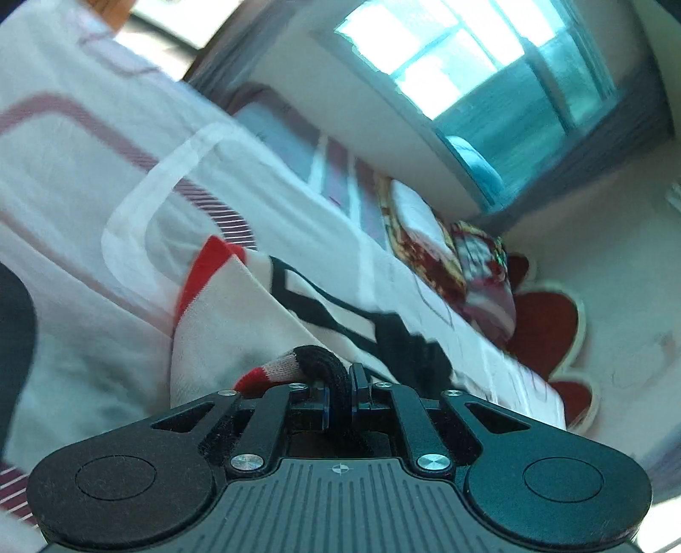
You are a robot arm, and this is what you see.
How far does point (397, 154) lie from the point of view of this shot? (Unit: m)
1.70 metres.
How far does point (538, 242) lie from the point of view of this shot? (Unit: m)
2.04 metres.
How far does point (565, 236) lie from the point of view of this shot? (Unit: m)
1.89 metres.
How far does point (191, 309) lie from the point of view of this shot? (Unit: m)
0.15 metres.
